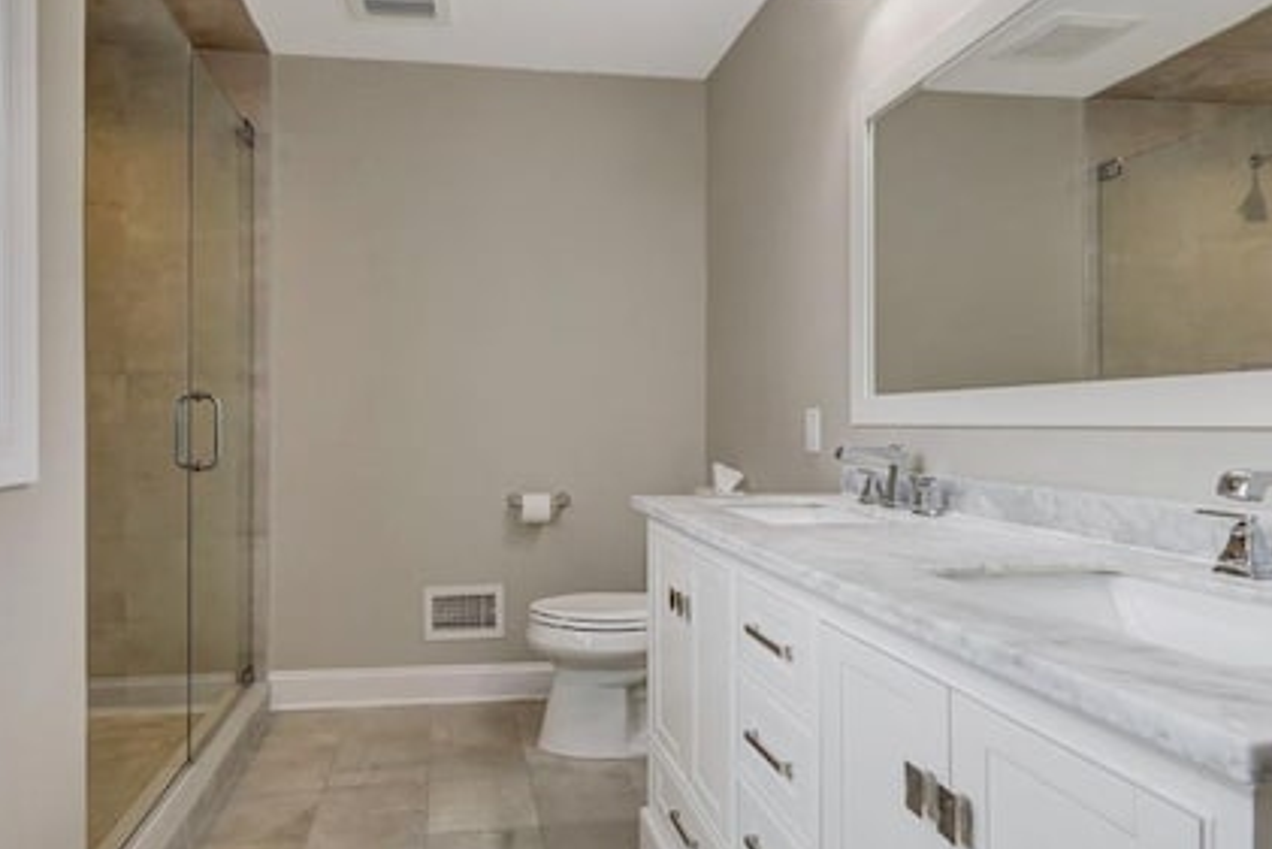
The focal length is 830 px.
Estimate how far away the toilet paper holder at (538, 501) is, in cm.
309.3
